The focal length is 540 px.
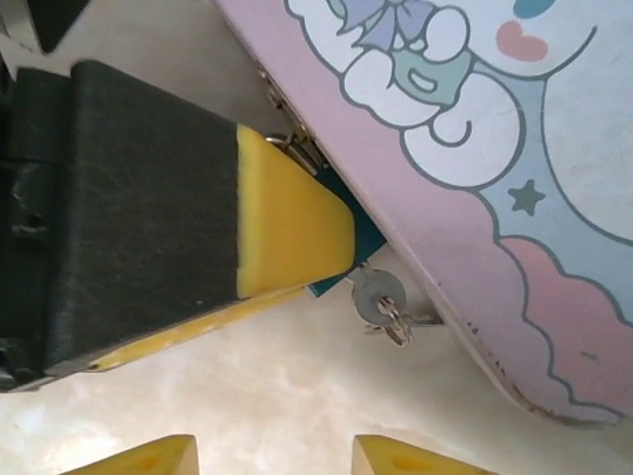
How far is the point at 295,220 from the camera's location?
0.364 ft

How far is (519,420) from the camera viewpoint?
158mm

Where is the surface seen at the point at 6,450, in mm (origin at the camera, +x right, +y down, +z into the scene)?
(-112, 77, 183)

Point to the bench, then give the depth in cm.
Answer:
[246,391], 17.3 cm

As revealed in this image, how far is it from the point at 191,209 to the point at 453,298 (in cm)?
5.0

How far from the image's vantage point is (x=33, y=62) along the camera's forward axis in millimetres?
209

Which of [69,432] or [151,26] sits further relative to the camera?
[151,26]

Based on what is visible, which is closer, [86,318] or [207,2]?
[86,318]

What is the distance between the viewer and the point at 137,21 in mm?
206

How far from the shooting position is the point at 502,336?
9.6 cm

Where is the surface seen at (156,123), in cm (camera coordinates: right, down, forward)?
(-3.0, -2.1, 10.1)

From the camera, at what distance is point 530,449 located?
6.15 inches

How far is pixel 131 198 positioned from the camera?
0.096 meters

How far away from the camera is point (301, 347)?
172 millimetres

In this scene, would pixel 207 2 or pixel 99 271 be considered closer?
pixel 99 271

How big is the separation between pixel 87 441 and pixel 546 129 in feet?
0.555

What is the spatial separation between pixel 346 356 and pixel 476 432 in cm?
4.3

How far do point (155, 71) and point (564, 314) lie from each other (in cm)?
16.6
